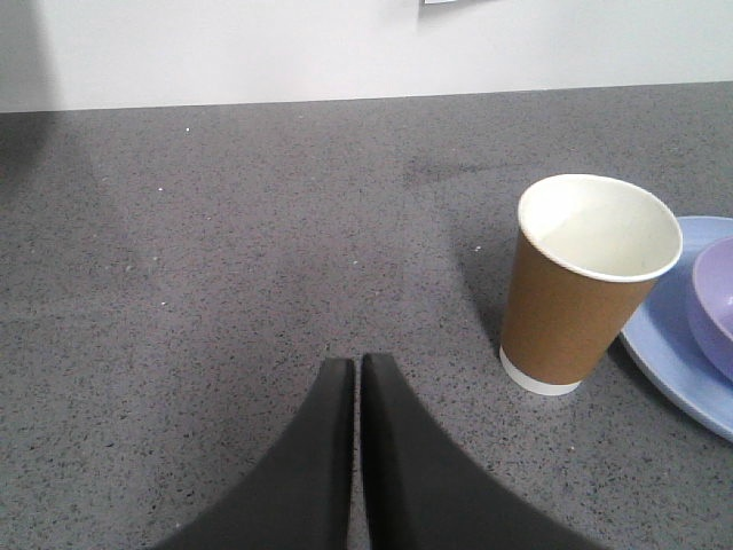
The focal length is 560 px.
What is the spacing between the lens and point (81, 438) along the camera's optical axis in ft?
1.171

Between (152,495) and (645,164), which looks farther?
(645,164)

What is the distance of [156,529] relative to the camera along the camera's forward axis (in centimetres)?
31.8

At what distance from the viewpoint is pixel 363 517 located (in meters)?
0.321

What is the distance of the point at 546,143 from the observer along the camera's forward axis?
61.0 cm

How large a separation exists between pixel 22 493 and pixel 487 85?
60.4 centimetres

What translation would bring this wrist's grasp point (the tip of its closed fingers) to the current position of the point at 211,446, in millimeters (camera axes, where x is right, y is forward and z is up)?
(-89, 232, -92)

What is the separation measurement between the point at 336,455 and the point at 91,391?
1.163ft

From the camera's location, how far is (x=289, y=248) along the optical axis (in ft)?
1.595

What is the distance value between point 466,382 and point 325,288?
133 millimetres

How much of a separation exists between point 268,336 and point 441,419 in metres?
0.137

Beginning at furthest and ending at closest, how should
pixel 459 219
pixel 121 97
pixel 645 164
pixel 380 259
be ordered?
pixel 121 97 → pixel 645 164 → pixel 459 219 → pixel 380 259

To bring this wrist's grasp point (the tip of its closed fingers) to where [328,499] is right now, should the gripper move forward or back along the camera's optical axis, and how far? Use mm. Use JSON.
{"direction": "back", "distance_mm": 52}

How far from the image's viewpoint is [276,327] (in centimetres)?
42.2

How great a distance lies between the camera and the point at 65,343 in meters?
0.410

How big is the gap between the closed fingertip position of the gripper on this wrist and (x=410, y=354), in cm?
29.2

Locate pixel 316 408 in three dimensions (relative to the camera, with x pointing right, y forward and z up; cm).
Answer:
(-0.6, 9.2, -2.6)

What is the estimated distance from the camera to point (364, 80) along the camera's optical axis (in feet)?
2.162

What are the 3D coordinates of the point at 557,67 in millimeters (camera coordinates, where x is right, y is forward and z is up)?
(241, 678, 218)

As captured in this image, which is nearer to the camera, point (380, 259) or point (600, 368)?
point (600, 368)

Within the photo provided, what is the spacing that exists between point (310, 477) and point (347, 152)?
1.754 feet

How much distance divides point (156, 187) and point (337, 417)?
50.0cm

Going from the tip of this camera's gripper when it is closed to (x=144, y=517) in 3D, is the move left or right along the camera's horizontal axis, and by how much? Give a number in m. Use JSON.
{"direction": "left", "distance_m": 0.119}

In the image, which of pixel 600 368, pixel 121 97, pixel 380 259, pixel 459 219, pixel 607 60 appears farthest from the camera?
pixel 607 60

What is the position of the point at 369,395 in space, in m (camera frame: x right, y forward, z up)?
(0.003, 0.100, -0.026)

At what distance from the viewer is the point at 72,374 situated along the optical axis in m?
0.391

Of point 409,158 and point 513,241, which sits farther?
point 409,158
